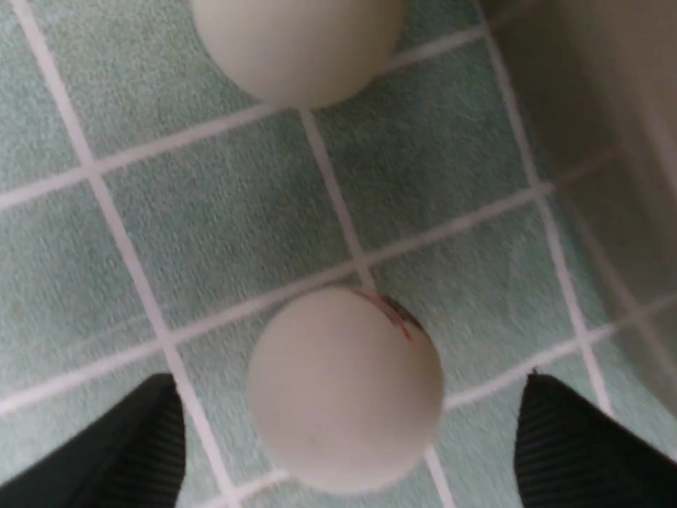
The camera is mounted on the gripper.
Is the point at column 385, row 320 nearer the camera than the point at column 135, row 413 is? Reply YES or NO.
NO.
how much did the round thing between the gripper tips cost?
I can't tell its cost from a photo.
I want to know how far the white ball located at column 343, row 387 is from the camera. Measure in cm.
11.5 cm.
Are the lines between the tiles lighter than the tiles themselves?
Yes, the lines are lighter than the tiles.
Of the point at column 354, row 320 and the point at column 616, row 466, which is a longer way from the camera?
The point at column 354, row 320.
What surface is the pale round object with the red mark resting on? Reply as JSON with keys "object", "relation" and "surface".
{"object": "pale round object with red mark", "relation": "on", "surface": "green tiles"}
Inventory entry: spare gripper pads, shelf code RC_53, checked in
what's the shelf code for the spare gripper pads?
The shelf code is RC_53.
depth check: the point at column 256, row 421 beyond the point at column 460, row 204? Reply YES or NO.
NO.
